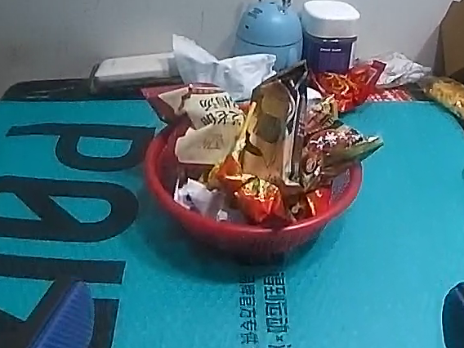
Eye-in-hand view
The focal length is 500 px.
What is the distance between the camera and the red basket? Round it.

36 centimetres.

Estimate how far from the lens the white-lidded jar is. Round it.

60 centimetres.

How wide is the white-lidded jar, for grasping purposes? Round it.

7 centimetres.

